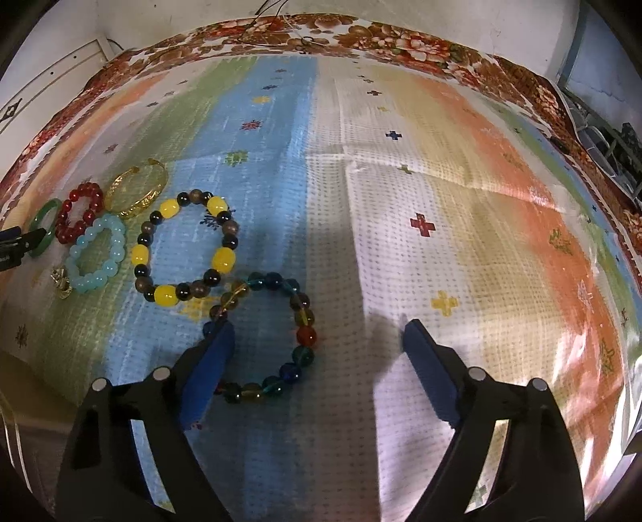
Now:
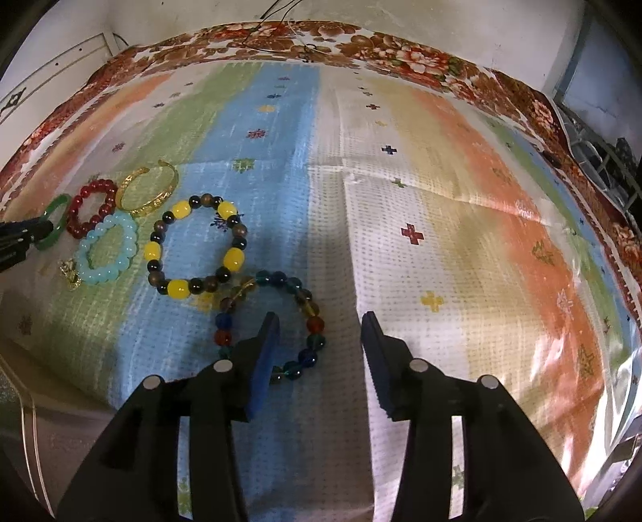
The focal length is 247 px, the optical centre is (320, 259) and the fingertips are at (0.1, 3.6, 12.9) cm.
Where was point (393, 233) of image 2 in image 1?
[401, 224]
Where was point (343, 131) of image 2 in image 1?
[344, 118]
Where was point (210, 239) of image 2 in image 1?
[199, 238]
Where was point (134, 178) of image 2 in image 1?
[124, 178]
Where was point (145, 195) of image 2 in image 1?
[134, 195]
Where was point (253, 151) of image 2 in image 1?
[247, 143]
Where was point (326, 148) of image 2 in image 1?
[325, 136]
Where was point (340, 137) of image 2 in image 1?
[340, 124]
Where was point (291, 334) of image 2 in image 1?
[290, 343]
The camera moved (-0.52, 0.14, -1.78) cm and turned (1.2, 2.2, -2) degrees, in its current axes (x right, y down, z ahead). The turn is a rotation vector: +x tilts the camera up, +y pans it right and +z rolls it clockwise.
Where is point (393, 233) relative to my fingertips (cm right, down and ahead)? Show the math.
In image 1: (401, 224)
Lens distortion: small
With the camera's turn undone = (401, 224) rotated by (-1.2, -2.2, 2) degrees = (391, 232)
Parallax in x = 391 - 393 = -2 px, too small to triangulate
Depth by eye ≈ 17.5 cm
Right of the camera ≈ 5.3 cm
Down from the camera ≈ -2.0 cm
Offset = (right, down, depth) - fingertips = (5.3, -2.0, 17.5) - (0.1, 3.6, 12.9) = (5.2, -5.6, 4.6) cm
Between the fingers? no
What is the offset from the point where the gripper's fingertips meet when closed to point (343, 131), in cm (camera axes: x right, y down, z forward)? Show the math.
In image 1: (344, 118)
Lens distortion: too large to triangulate
Depth by eye ≈ 24.8 cm
Right of the camera ≈ 2.5 cm
Down from the camera ≈ -14.3 cm
Offset = (right, down, depth) - fingertips = (2.5, -14.3, 24.8) - (0.1, 3.6, 12.9) = (2.4, -17.9, 11.9) cm
Between the fingers? no
